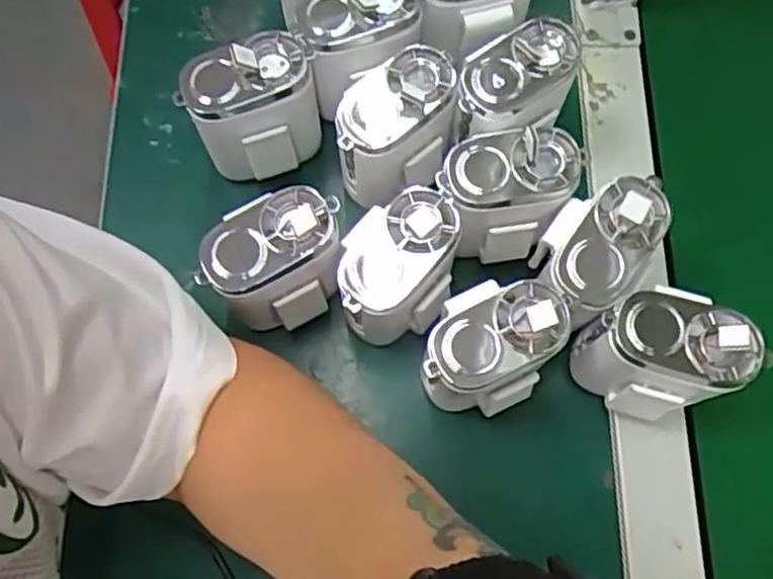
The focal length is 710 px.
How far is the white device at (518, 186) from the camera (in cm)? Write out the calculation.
Edge pixels: (435, 183), (580, 183)
Actual size ≈ 7.9 cm
Size in pixels = 580 - 435 = 145 px
Distance = focal length * actual size / size in pixels = 710 * 7.9 / 145 = 38.7 cm
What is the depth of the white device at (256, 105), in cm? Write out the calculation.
Edge pixels: (175, 104), (307, 58)
Actual size ≈ 7.7 cm
Size in pixels = sqrt((307 - 175)^2 + (104 - 58)^2) = 140 px
Distance = focal length * actual size / size in pixels = 710 * 7.7 / 140 = 39.0 cm
